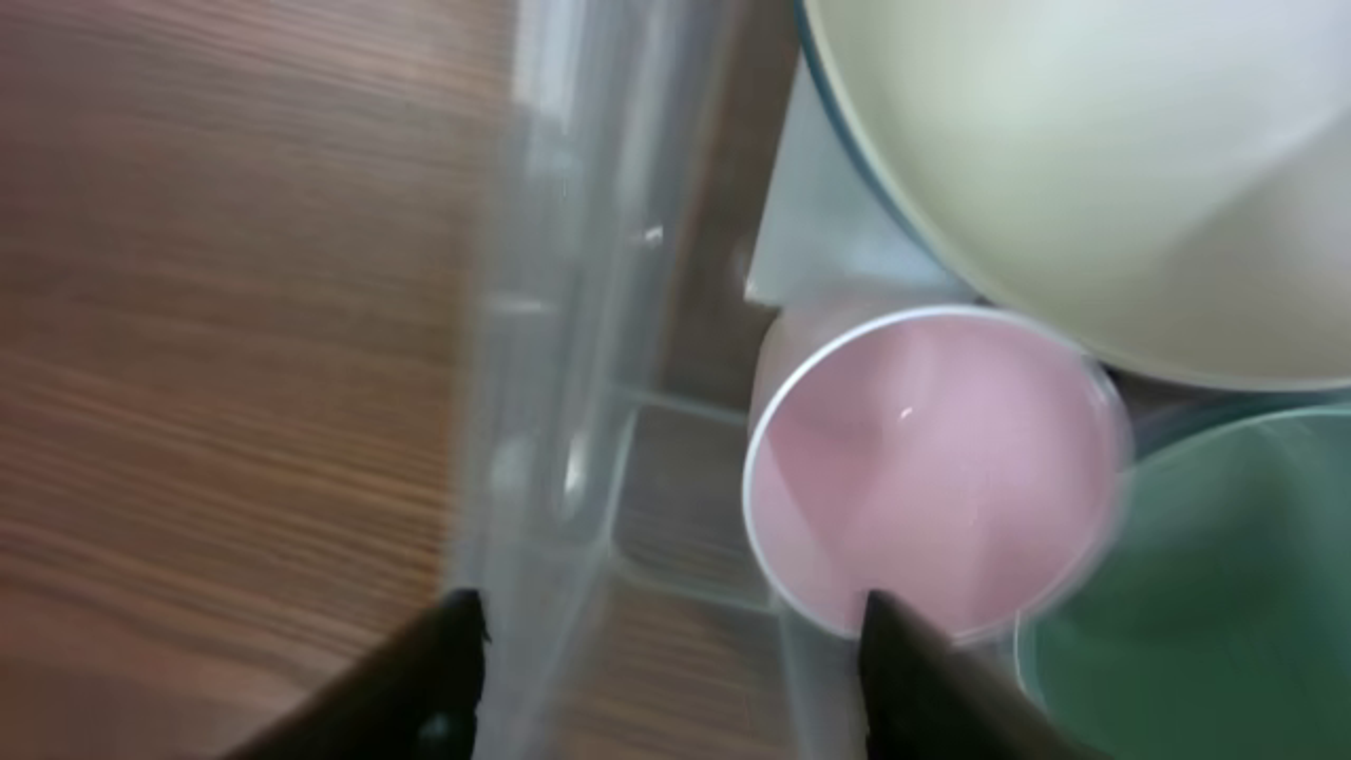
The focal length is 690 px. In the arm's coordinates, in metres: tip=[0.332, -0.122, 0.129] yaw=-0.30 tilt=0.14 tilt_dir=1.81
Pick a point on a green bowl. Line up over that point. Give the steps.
Green bowl: pixel (1185, 663)
Spot straight below the gripper: (705, 346)
Error right in the picture ≈ 0.165 m
Error up in the picture ≈ -0.100 m
Picture right, in the arm's axes = (cos(yaw), sin(yaw)) = (cos(-0.30), sin(-0.30)) = (0.955, -0.296)
Picture up, in the arm's axes = (-sin(yaw), cos(yaw)) = (0.296, 0.955)
Move = error right · picture right + error up · picture up = 0.165 · (0.955, -0.296) + (-0.100) · (0.296, 0.955) = (0.128, -0.144) m
New position = tip + move = (0.332, -0.122) + (0.128, -0.144) = (0.460, -0.266) m
Distance to move = √(0.128² + (-0.144)²) = 0.193 m
Lined up already (within 0.02 m)? 0.193 ≥ 0.02, so no
